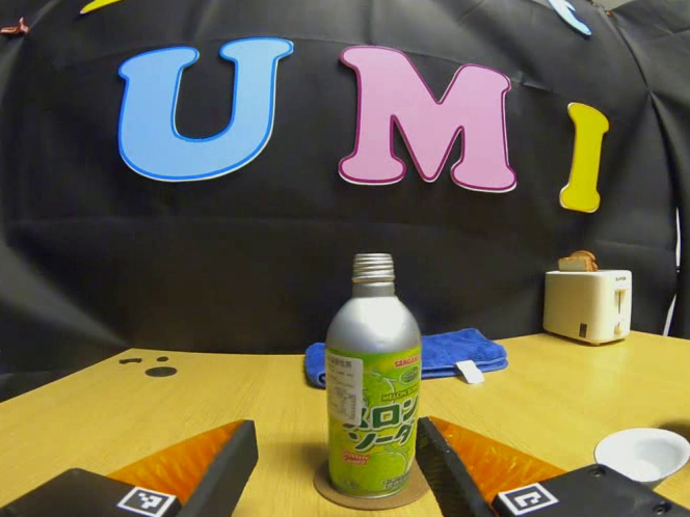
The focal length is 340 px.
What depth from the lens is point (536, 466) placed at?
0.082 meters

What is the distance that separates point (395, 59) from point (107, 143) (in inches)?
18.03

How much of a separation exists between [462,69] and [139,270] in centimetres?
62.6

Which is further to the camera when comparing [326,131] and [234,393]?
[326,131]

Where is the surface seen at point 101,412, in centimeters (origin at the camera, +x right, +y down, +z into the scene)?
(-25.2, 18.0, 24.0)

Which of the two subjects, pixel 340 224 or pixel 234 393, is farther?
pixel 340 224

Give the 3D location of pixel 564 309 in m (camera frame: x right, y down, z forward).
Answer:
(0.416, 0.106, 0.523)

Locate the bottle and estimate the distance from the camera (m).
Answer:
(373, 389), 0.152 m

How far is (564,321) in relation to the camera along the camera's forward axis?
521 mm

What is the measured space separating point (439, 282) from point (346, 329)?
387 mm

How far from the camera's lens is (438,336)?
0.524 m

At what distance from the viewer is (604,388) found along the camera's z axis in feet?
0.898

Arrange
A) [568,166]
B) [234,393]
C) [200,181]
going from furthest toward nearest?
1. [568,166]
2. [200,181]
3. [234,393]

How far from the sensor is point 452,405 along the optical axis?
30.4 centimetres

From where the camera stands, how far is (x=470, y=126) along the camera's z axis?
457 mm

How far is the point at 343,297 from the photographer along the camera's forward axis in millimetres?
493

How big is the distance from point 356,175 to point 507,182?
0.847 ft

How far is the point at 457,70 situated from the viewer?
0.442m
